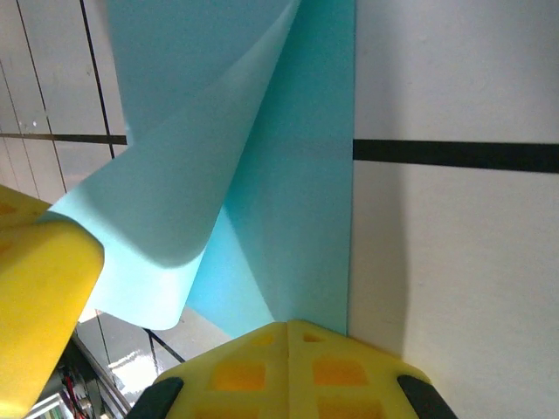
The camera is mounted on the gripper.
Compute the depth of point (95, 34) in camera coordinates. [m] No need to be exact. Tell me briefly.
The depth is 0.13m.
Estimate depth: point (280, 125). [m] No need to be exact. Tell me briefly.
Roughly 0.08m from the viewpoint.
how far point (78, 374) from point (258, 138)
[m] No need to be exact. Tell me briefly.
I get 0.40m.
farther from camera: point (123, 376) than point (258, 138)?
Yes
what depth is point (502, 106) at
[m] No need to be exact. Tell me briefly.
Looks like 0.05m.
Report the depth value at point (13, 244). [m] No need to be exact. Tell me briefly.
It's roughly 0.06m from the lens.
